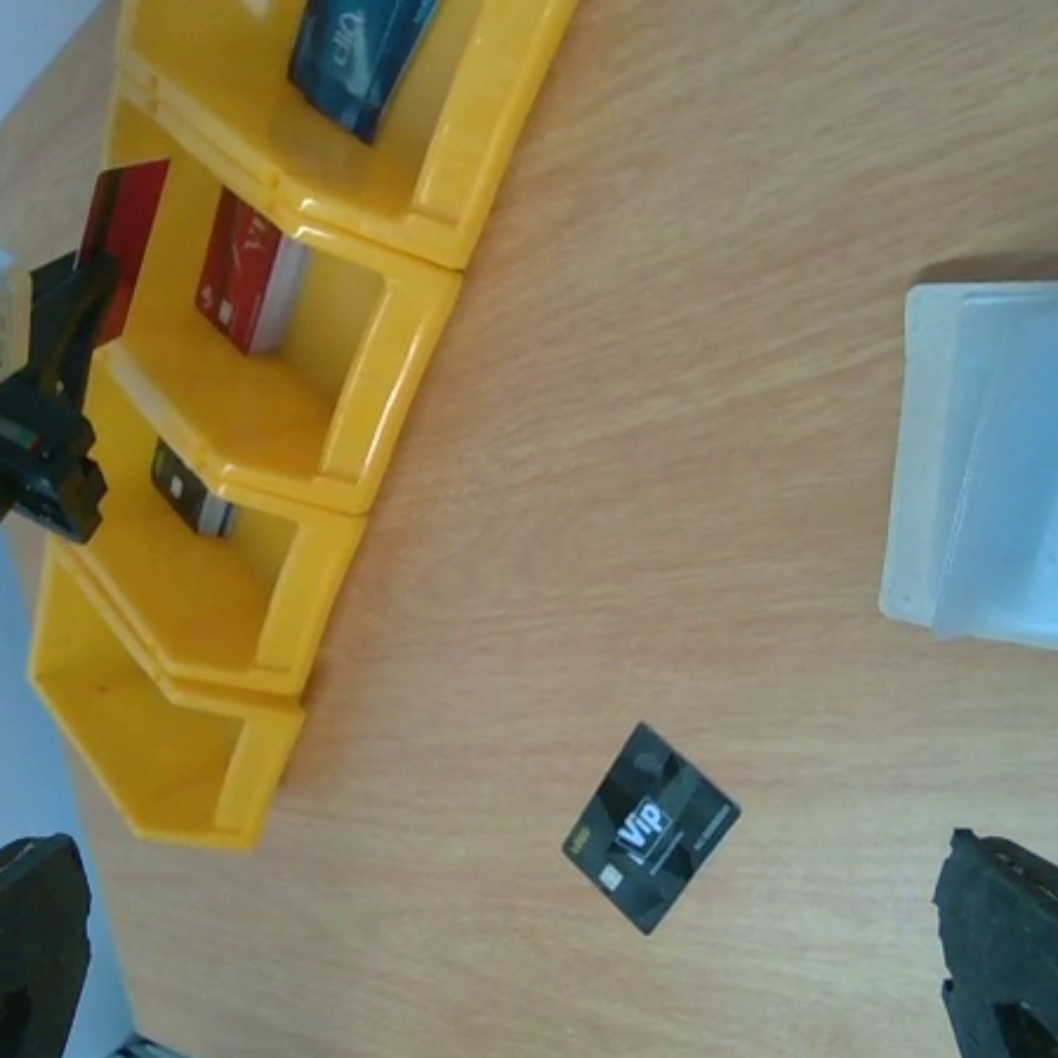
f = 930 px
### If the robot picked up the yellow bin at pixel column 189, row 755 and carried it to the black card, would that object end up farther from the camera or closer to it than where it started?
Closer.

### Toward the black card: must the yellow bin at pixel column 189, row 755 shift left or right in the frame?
Right.

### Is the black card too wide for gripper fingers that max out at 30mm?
Yes.

